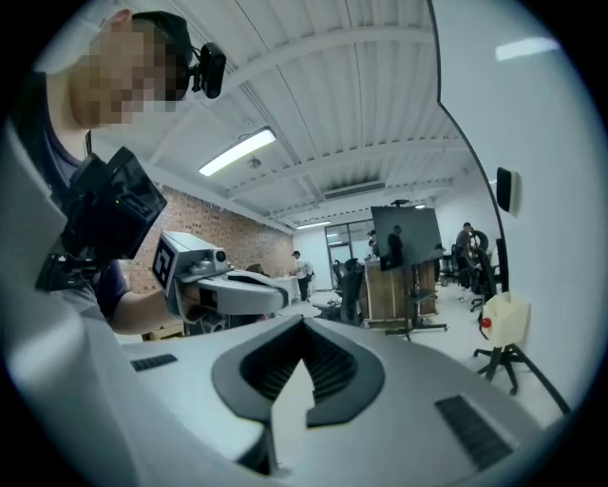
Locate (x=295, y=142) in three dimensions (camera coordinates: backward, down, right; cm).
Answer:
(-188.2, -146.4, -10.6)

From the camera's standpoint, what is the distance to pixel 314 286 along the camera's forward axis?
181.01 inches

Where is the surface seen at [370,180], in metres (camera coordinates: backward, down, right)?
(-3.085, -1.447, 1.615)

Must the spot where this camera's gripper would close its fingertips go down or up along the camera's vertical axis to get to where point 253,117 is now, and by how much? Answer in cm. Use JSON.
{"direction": "up", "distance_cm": 154.6}

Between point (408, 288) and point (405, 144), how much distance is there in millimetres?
2249

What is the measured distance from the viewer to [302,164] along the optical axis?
7.737 feet

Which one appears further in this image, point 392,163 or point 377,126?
point 392,163

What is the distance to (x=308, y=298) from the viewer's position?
14.373 ft

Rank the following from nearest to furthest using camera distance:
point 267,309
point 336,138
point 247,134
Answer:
point 267,309
point 247,134
point 336,138

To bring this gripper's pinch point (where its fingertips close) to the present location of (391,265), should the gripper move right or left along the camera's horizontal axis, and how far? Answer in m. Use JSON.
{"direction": "right", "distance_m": 0.947}

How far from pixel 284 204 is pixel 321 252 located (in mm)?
1917

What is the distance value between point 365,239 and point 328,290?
2003mm

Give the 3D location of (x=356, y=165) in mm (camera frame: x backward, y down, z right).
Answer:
(-2547, -1479, 1056)

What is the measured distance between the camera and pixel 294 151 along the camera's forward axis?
2078 mm

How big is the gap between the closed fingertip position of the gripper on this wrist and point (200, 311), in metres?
0.148

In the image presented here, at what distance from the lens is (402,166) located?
2.537 metres

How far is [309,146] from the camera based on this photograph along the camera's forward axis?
6.592 feet

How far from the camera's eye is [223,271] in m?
0.199

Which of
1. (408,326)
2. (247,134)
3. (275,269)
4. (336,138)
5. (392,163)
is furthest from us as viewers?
(275,269)

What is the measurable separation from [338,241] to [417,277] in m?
2.844

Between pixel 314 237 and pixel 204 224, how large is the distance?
325.5cm

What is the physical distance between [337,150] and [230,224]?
255.1cm

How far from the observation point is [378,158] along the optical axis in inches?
91.15

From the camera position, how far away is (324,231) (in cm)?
461.5

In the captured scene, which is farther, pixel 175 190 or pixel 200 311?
pixel 175 190

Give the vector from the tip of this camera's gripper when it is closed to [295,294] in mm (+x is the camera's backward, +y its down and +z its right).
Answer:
(-4207, 1611, -217)
